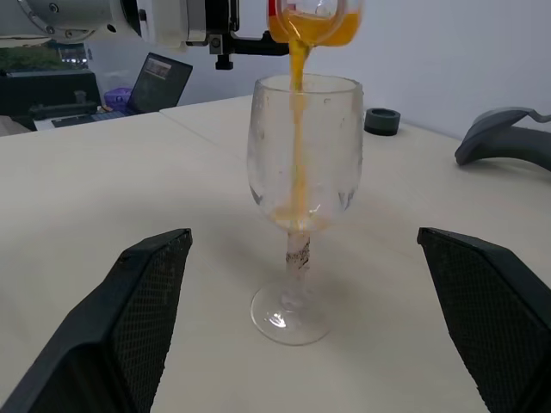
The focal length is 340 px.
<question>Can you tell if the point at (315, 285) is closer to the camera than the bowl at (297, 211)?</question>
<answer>no</answer>
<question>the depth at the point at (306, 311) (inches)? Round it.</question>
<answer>around 11 inches</answer>
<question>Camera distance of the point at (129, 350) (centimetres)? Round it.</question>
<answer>around 6 centimetres</answer>
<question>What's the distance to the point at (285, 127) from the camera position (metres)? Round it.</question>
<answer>around 0.17 metres</answer>
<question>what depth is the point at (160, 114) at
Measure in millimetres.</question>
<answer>around 720 millimetres</answer>
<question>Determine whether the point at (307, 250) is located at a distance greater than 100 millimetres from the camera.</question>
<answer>yes</answer>
